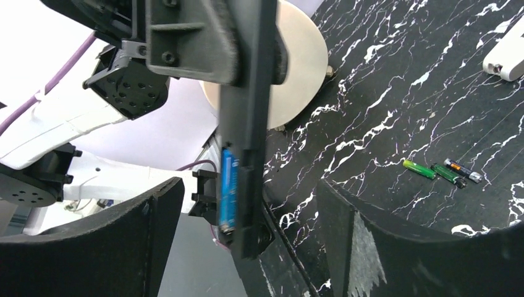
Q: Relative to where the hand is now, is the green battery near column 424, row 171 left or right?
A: right
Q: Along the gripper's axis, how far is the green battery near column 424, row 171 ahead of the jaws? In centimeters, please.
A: 11.9
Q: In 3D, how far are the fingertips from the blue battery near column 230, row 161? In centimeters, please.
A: 2.8
